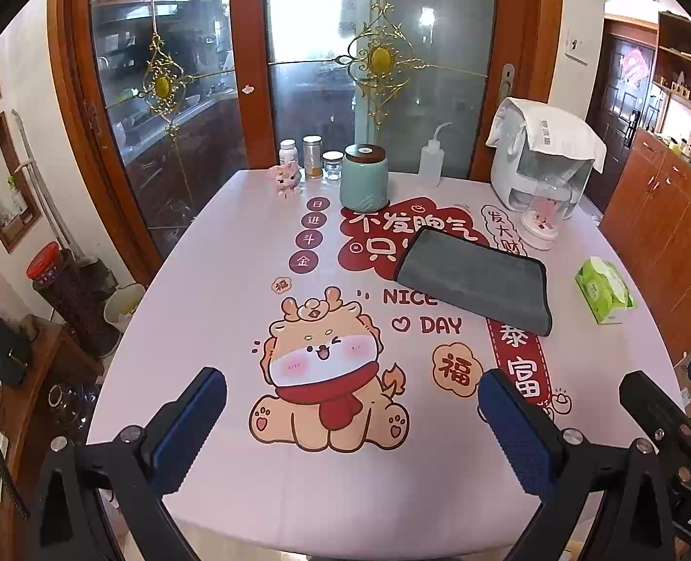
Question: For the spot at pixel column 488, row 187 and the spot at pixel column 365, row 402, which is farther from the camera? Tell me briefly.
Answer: The farther one is the spot at pixel column 488, row 187.

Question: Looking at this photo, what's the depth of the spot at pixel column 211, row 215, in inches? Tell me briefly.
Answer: It's 27 inches away.

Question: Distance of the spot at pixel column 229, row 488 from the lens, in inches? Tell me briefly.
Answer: About 11 inches.

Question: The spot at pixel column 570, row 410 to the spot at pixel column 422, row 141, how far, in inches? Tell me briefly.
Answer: About 31 inches apart.

